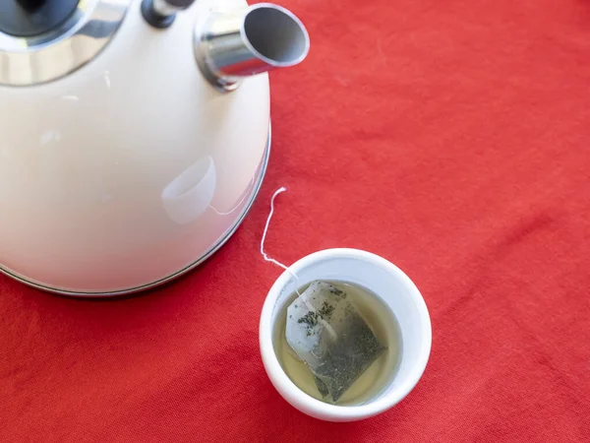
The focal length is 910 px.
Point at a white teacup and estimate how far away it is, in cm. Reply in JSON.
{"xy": [380, 286], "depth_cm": 49.3}
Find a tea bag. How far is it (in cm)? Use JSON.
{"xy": [330, 338], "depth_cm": 49.6}
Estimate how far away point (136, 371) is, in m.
0.53
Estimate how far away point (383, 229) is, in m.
0.57
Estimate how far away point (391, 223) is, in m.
0.57
